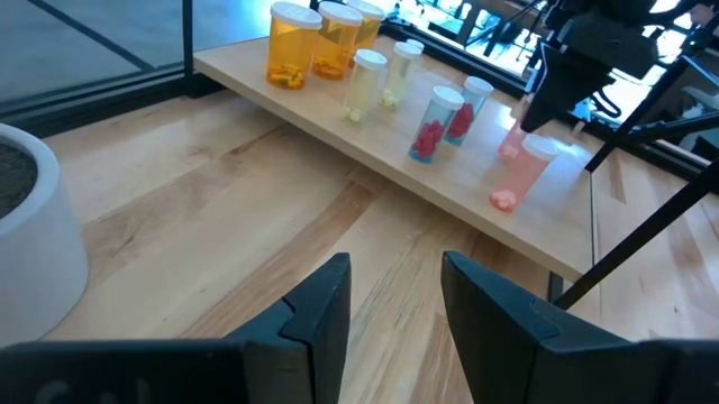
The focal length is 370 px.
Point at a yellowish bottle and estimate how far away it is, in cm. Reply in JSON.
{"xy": [296, 20], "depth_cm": 30.2}
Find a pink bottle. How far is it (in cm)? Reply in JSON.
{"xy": [537, 152], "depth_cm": 26.2}
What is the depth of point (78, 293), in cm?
18.7
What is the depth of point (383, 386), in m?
0.204
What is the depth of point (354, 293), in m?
0.244
